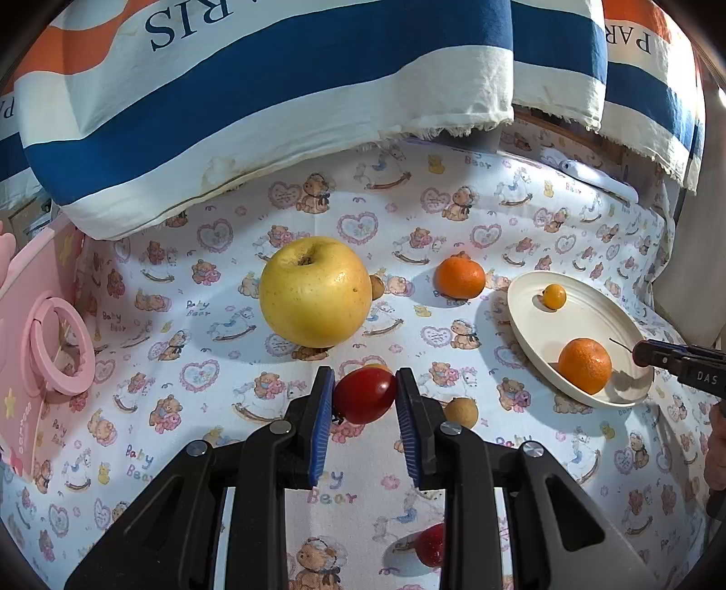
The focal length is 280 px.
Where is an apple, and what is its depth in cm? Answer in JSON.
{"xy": [316, 296], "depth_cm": 17.6}
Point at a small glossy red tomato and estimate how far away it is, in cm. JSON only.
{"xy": [364, 394], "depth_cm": 10.7}
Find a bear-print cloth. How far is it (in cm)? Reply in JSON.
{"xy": [190, 361], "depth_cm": 19.8}
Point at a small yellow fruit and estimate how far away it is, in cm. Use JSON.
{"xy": [553, 297], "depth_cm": 25.1}
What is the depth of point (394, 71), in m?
0.127
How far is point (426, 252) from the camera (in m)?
0.272
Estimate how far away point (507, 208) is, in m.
0.239
